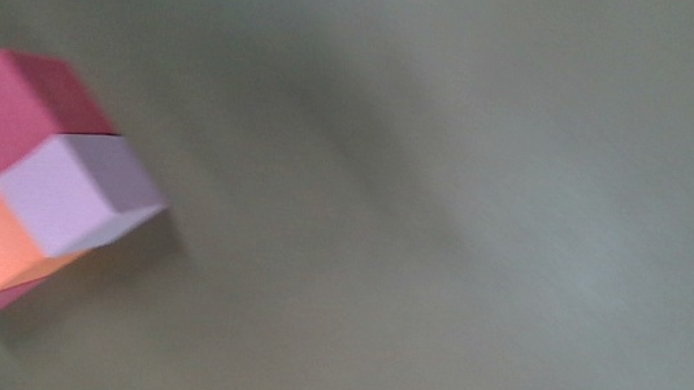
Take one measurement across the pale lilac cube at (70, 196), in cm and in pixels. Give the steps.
Physical size ≈ 8.8 cm
Endpoints: (25, 226), (135, 154)
Apparent size = sqrt((135 - 25)^2 + (226 - 154)^2) = 131 px
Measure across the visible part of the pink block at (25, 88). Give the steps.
Physical size ≈ 5.9 cm
Endpoints: (12, 51), (43, 140)
Apparent size = sqrt((43 - 12)^2 + (140 - 51)^2) = 94 px
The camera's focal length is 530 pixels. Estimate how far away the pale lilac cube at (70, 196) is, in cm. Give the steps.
Depth = focal length * physical size / apparent size = 530 * 8.8 / 131 = 35.6 cm
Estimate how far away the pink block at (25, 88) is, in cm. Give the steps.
Depth = focal length * physical size / apparent size = 530 * 5.9 / 94 = 33.3 cm
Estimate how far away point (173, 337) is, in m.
0.422
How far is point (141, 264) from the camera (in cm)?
41.1
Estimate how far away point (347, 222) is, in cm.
39.3
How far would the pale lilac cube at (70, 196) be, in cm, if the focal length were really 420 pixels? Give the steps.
Depth = focal length * physical size / apparent size = 420 * 8.8 / 131 = 28.2 cm
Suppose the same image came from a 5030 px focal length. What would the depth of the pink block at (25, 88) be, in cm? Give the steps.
Depth = focal length * physical size / apparent size = 5030 * 5.9 / 94 = 315.7 cm
